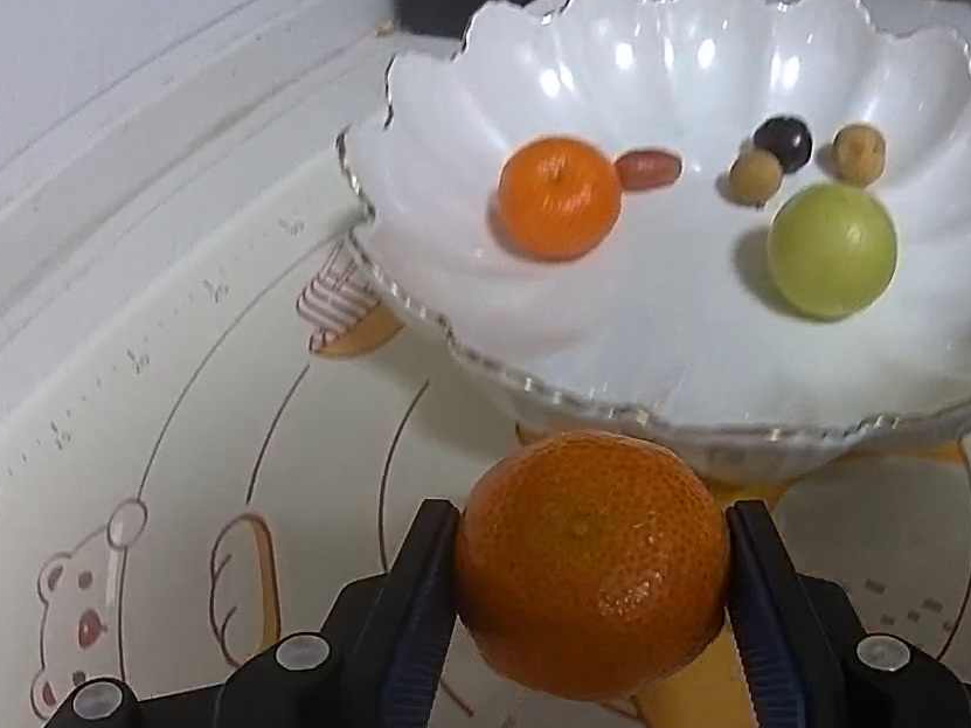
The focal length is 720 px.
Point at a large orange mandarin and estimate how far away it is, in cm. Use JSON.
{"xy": [589, 540], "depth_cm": 10.0}
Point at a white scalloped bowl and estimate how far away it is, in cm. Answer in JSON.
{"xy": [667, 339], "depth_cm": 25.5}
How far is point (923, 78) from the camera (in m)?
0.30
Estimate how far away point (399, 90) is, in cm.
27.6
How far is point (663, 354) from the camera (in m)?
0.25
